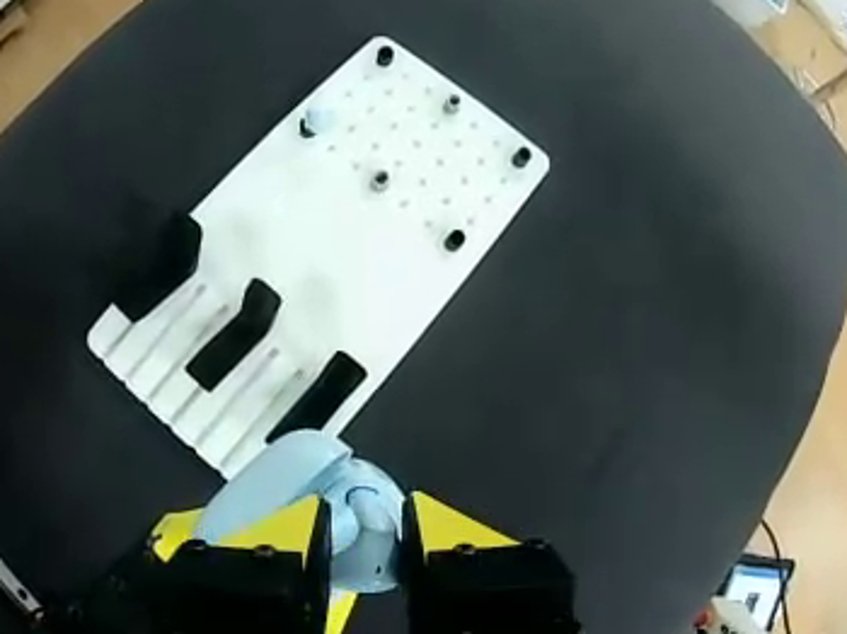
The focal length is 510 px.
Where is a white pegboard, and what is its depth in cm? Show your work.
Pixel: (361, 269)
Edge pixels: (226, 177), (416, 342)
Apparent span = √((416 − 226)² + (342 − 177)²) = 252 px
Actual span ≈ 15.9 cm
Depth = focal length × actual span / apparent span = 510 × 15.9 / 252 = 32.2 cm
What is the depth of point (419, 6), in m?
0.356
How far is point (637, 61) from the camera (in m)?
0.374
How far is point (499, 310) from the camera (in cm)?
32.2
